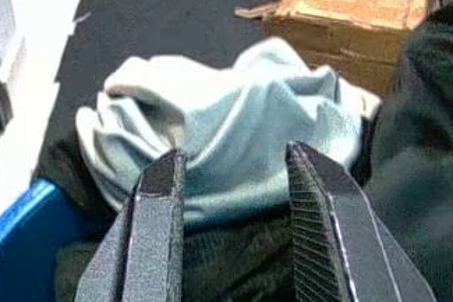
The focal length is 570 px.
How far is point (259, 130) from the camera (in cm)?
25.6
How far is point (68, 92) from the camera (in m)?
1.20
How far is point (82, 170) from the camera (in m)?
0.30
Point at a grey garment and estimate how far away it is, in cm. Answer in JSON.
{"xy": [233, 118], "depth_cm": 25.1}
